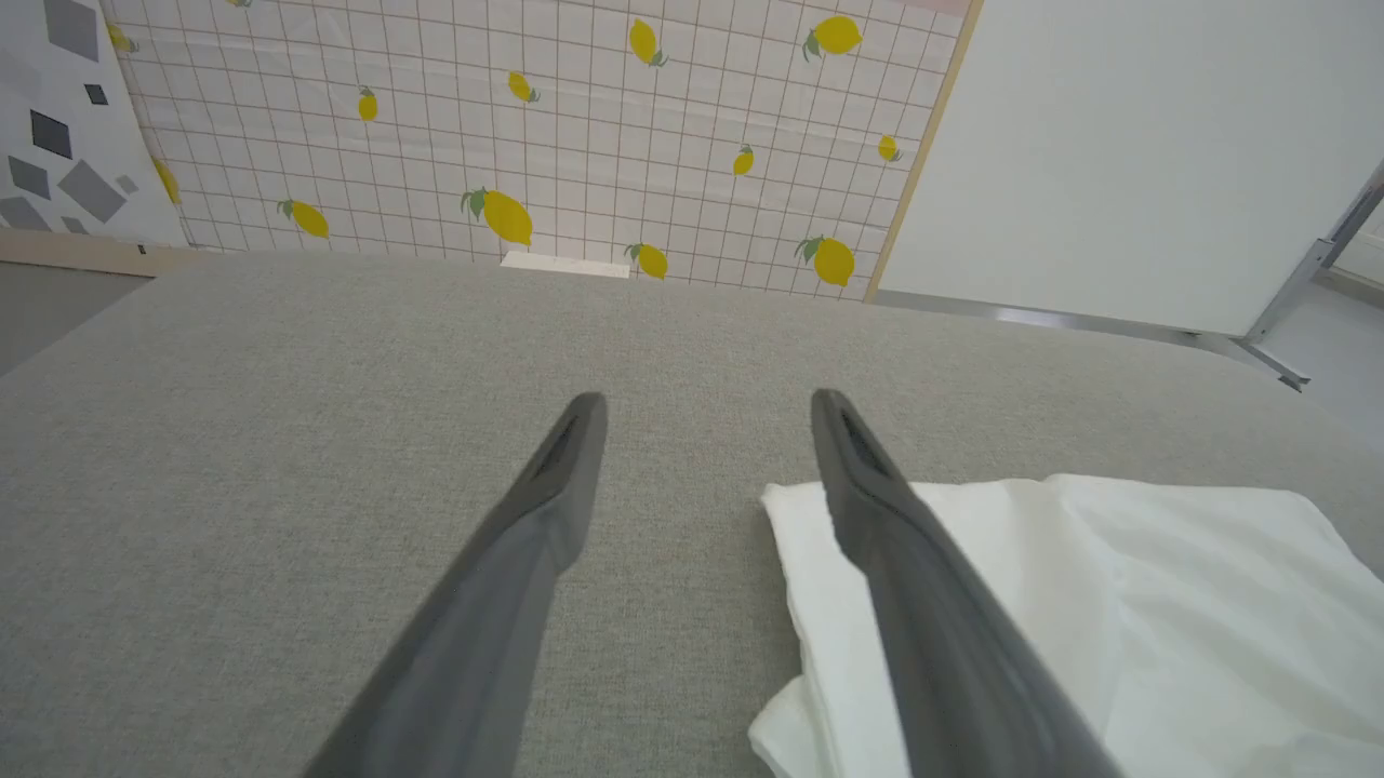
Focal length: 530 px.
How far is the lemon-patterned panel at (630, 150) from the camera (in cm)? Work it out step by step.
True span: about 128.7 cm
Edge pixels: (149, 150), (918, 150)
Span in pixels = 918 - 149 = 769 px
Distance = focal length * true span / span in pixels = 530 * 128.7 / 769 = 88.7 cm
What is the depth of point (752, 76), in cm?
80.9
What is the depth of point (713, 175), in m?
0.90
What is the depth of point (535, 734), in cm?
17.9
